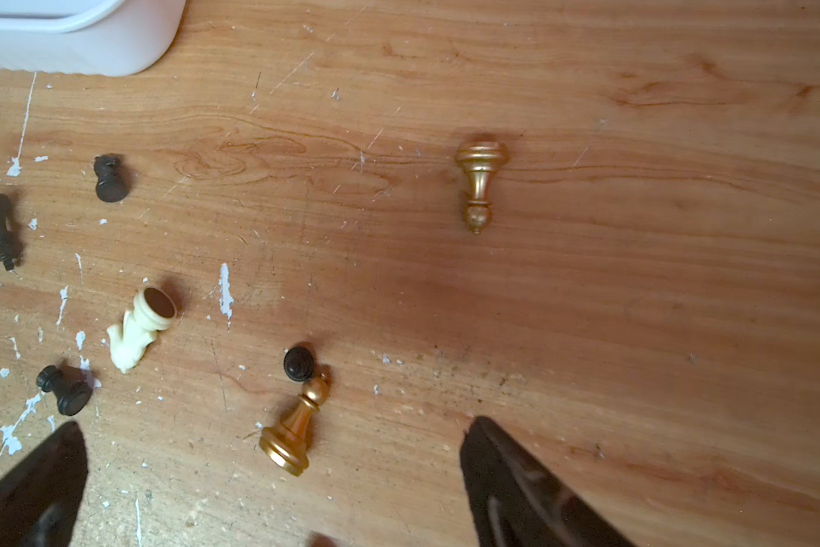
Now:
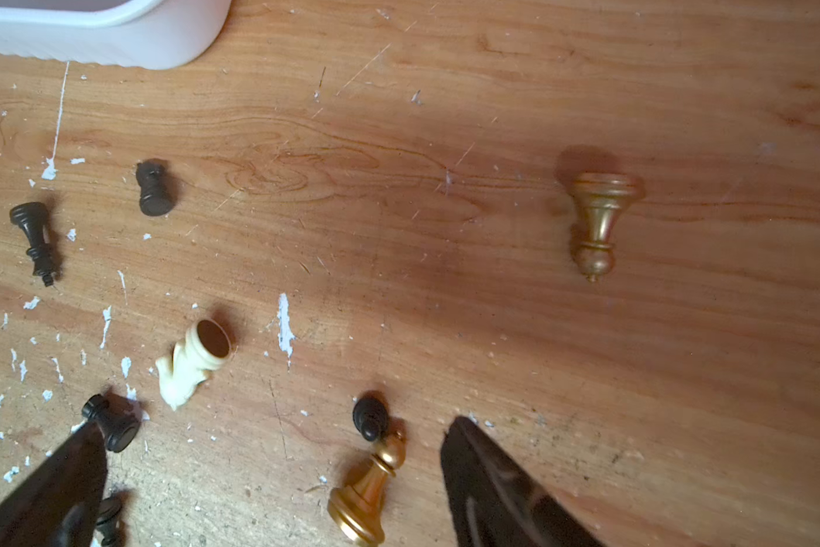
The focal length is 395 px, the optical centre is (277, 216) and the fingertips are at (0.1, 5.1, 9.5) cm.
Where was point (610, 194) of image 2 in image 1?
[483, 158]
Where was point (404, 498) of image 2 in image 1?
[329, 435]
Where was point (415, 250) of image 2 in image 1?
[336, 219]
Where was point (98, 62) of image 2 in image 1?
[62, 72]
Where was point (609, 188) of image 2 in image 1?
[481, 153]
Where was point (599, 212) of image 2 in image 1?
[478, 175]
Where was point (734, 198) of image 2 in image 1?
[583, 163]
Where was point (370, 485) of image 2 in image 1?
[297, 419]
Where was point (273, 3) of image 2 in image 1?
[217, 21]
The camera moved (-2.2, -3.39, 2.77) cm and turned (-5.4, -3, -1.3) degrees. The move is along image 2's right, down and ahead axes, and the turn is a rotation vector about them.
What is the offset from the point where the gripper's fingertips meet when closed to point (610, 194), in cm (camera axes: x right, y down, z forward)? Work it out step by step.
Same point in image 1: (483, 158)
Lens distortion: small
Without the rotation = (483, 158) rotated by (5.4, 3, 1.3) degrees = (516, 122)
Disparity in x = 516 - 610 = -94 px
Pixels from centre = 516 - 277 = 239 px
Depth = (focal length * move right - pixels from centre * move ahead) / disparity = (395 * (-2.2) - 239 * 2.77) / (-94) = (-869 - 662.03) / (-94) = -1531.03 / (-94) = 16.3 cm
Right of the camera = (x - centre x) * depth / focal length = (610 - 277) * 16.3 / 395 = 13.7 cm
Down from the camera = (y - centre y) * depth / focal length = (194 - 216) * 16.3 / 395 = -0.9 cm
From the fingertips = (right, down, depth) - fingertips = (13.7, -0.9, 16.3) - (0.1, 5.1, 9.5) = (13.6, -6.0, 6.8) cm
Between the fingers? no
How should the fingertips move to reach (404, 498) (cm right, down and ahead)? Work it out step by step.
Same point in image 1: (329, 435)
Lens distortion: small
Without the rotation = (329, 435) rotated by (5.4, 3, 1.3) degrees = (343, 391)
Disparity in y = 391 - 498 = -107 px
Pixels from centre = 391 - 216 = 175 px
Depth = (focal length * move down - pixels from centre * move ahead) / disparity = (395 * (-3.39) - 175 * 2.77) / (-107) = (-1339.05 - 484.75) / (-107) = -1823.8 / (-107) = 17.0 cm
Right of the camera ~ 5.5 cm
Down from the camera ~ 11.4 cm
From the fingertips = (right, down, depth) - fingertips = (5.5, 11.4, 17.0) - (0.1, 5.1, 9.5) = (5.4, 6.3, 7.5) cm
Between the fingers? no
